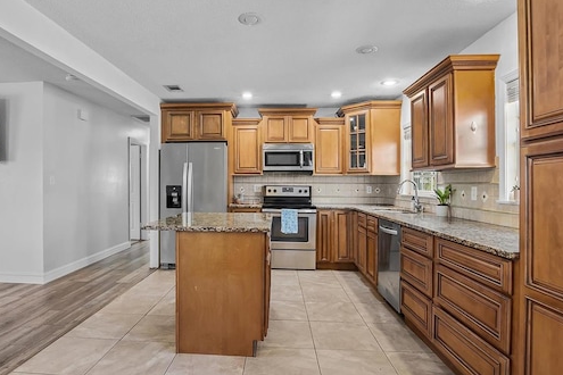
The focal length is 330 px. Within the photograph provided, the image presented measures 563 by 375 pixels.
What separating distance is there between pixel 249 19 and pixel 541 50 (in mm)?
1829

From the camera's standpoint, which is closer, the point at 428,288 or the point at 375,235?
the point at 428,288

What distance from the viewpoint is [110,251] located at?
5.24m

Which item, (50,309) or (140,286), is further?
(140,286)

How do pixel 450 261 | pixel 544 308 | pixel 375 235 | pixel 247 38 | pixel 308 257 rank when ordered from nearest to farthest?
pixel 544 308, pixel 450 261, pixel 247 38, pixel 375 235, pixel 308 257

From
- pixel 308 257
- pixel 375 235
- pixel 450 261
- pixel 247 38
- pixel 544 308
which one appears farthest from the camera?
pixel 308 257

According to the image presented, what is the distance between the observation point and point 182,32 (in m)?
2.66

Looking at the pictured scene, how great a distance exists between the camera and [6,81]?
3.57 metres

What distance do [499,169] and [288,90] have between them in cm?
263

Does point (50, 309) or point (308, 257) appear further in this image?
point (308, 257)

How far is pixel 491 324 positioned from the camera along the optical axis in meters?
1.84

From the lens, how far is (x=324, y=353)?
2.45 metres

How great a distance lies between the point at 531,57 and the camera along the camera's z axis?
5.07 ft

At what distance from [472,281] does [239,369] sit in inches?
60.7

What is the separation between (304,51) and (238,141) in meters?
2.19

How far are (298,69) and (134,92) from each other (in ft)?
6.82

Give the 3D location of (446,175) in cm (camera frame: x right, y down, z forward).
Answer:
(168, -13, 358)

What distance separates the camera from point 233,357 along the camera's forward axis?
92.7 inches

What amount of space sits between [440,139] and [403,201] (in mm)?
1854

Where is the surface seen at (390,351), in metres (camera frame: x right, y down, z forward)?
(0.79, 1.22, 2.55)

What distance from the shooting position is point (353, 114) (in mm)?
5010

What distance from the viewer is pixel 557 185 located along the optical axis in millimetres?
1414

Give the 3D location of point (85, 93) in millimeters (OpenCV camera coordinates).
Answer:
(-2668, -1278, 4178)
